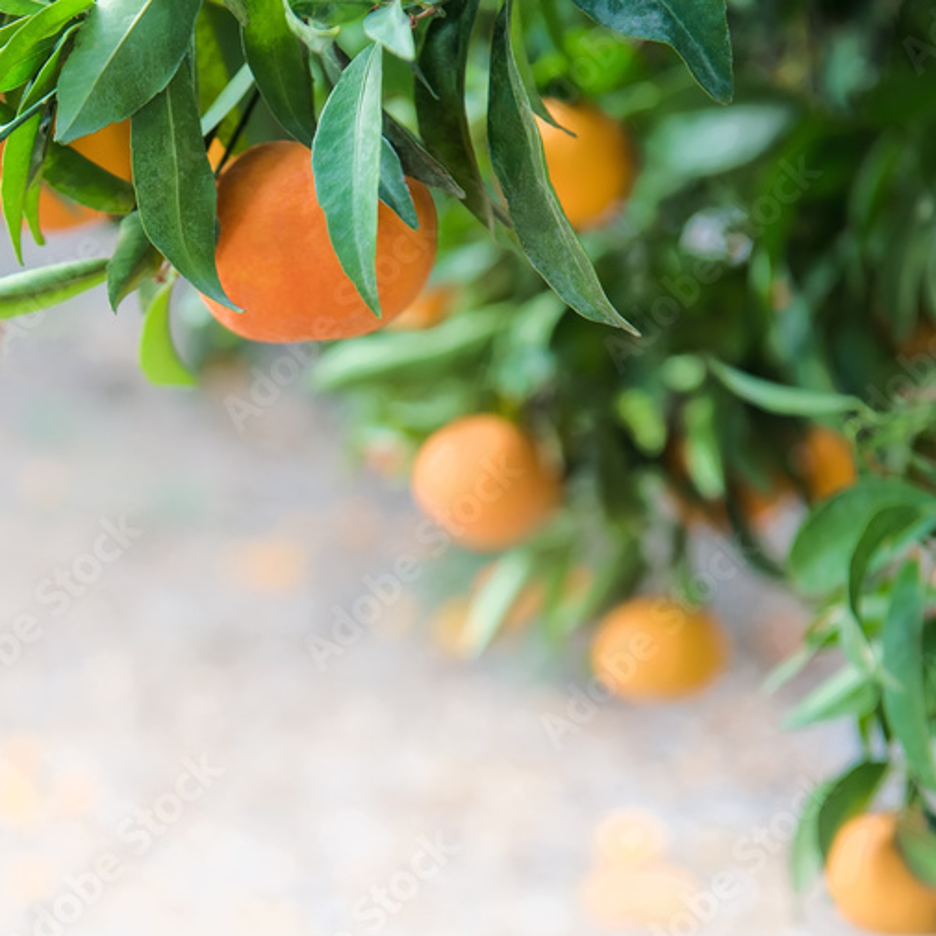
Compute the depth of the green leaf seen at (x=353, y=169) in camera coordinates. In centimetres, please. 68.4 cm
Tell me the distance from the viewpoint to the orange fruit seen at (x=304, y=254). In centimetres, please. 74.1 cm
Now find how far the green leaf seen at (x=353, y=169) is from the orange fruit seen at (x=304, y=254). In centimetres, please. 6.1 cm
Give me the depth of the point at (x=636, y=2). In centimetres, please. 71.3 cm
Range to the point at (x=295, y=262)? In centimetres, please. 74.3 cm
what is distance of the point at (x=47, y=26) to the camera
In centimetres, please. 70.3 cm
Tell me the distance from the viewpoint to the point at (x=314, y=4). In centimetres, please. 74.0 cm
